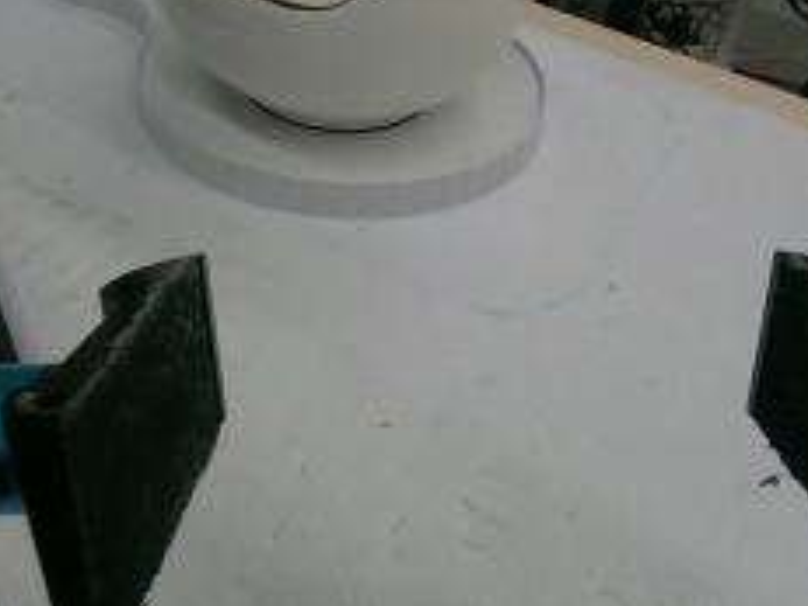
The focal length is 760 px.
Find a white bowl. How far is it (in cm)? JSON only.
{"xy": [348, 19], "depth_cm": 22.2}
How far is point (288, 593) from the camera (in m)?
0.172
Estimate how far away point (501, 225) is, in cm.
27.3
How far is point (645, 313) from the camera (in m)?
0.249
